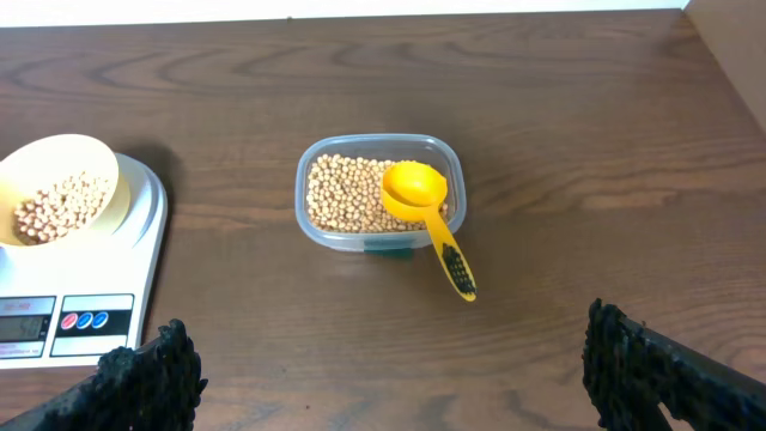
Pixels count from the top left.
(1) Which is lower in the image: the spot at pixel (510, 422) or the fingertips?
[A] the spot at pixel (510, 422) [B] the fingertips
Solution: [A]
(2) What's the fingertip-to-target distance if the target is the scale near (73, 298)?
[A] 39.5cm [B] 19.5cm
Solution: [A]
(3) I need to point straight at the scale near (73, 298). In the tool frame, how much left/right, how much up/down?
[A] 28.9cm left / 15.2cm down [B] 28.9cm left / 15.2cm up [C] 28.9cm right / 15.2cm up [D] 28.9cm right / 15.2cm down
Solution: [A]
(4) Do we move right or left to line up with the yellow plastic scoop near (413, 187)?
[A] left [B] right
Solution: [B]
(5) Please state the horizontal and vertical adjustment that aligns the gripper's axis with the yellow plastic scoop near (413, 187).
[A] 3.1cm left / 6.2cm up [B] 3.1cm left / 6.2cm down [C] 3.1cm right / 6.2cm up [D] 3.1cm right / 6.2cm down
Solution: [D]
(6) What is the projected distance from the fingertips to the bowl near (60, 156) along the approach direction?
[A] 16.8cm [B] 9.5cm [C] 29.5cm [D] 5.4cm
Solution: [C]
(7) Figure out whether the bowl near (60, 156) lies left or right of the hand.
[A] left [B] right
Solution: [A]
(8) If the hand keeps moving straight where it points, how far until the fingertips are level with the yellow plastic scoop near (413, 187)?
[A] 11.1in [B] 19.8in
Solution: [A]
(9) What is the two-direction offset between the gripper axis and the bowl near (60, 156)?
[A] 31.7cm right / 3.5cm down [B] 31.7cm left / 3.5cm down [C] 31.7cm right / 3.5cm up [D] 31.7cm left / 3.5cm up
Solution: [B]
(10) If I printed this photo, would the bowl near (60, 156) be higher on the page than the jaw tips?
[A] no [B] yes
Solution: [B]
